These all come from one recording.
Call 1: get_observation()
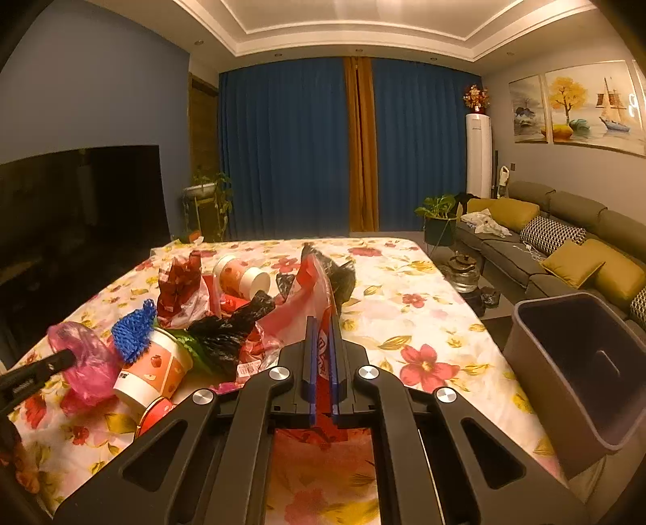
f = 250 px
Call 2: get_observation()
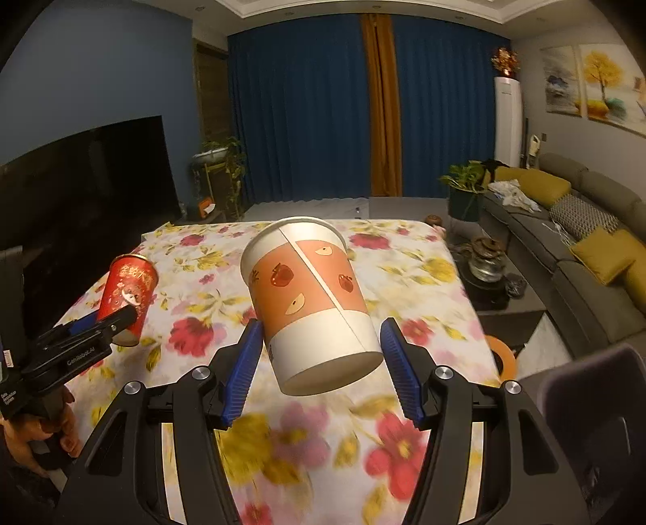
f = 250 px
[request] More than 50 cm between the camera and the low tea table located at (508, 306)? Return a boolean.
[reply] true
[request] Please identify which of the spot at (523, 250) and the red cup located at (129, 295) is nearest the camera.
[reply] the red cup located at (129, 295)
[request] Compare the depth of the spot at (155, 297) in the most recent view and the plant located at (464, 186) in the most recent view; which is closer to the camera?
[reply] the spot at (155, 297) in the most recent view
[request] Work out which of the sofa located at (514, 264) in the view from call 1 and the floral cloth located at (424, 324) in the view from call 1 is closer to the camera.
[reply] the floral cloth
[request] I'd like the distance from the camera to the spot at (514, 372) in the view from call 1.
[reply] 20.0 cm
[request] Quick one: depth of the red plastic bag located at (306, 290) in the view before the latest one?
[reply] 15.3 cm
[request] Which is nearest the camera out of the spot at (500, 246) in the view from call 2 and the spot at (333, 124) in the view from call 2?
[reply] the spot at (500, 246) in the view from call 2
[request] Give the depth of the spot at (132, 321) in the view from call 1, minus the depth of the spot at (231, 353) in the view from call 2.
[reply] 13.0 cm
